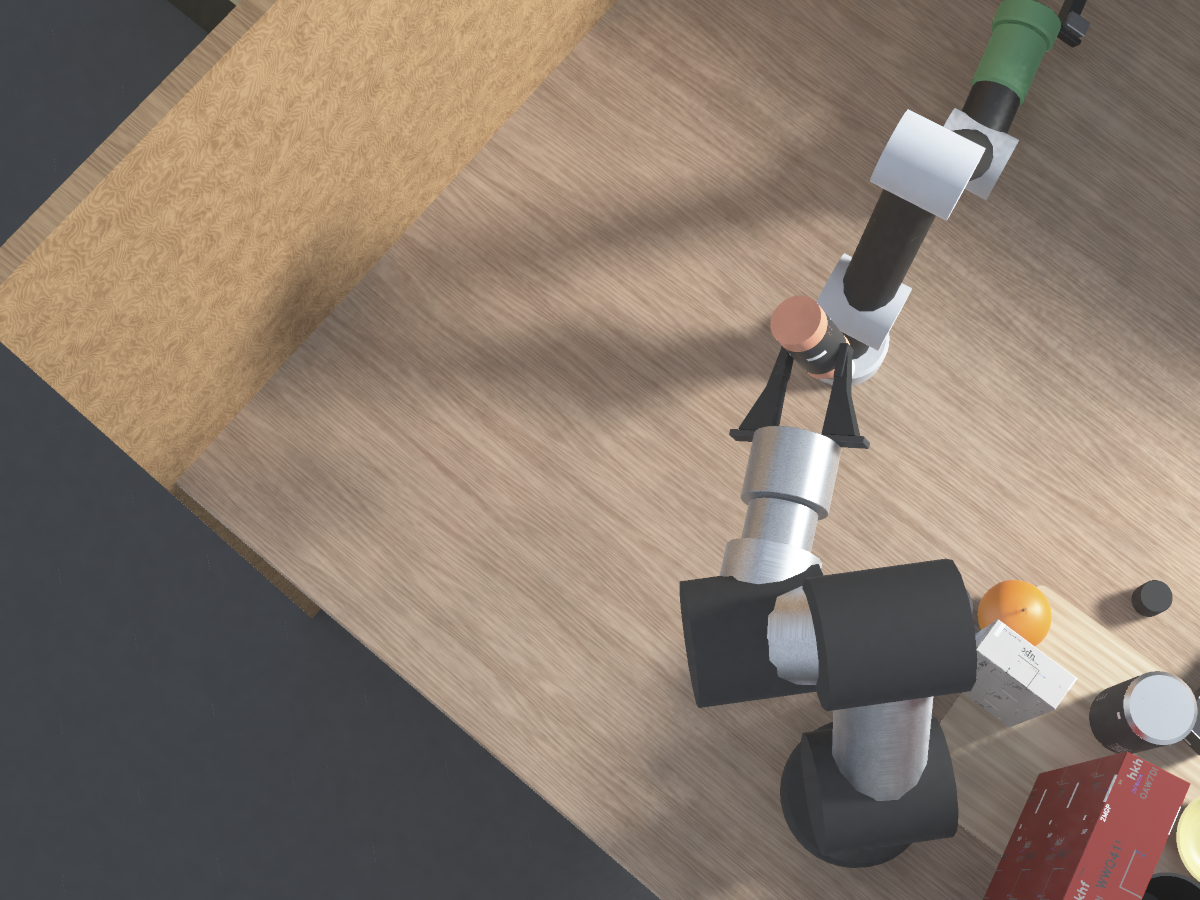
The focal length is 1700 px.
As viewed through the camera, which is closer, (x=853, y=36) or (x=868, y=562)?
(x=868, y=562)

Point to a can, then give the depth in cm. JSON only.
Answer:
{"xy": [1143, 713], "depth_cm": 151.8}

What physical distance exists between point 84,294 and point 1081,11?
1.054 m

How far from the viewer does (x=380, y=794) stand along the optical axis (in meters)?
2.462

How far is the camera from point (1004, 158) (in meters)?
1.672

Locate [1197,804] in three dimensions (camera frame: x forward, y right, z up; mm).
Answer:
(1604, 564, -335)

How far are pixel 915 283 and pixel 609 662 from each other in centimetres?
50.3

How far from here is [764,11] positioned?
1.829 metres

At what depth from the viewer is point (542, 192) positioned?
1.779 meters

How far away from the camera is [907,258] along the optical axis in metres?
1.495

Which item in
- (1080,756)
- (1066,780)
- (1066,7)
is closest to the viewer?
(1066,780)

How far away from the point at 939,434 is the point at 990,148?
0.286 m

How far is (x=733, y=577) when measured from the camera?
137.8 cm

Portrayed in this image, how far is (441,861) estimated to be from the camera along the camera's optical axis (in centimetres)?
243.9

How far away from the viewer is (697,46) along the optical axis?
5.968 ft

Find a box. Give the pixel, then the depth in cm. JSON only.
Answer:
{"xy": [1015, 677], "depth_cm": 147.3}

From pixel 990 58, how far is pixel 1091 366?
32.8 centimetres

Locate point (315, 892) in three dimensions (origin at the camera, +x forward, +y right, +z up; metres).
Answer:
(2.429, -0.407, -0.633)

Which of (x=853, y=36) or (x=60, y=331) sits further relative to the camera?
(x=853, y=36)
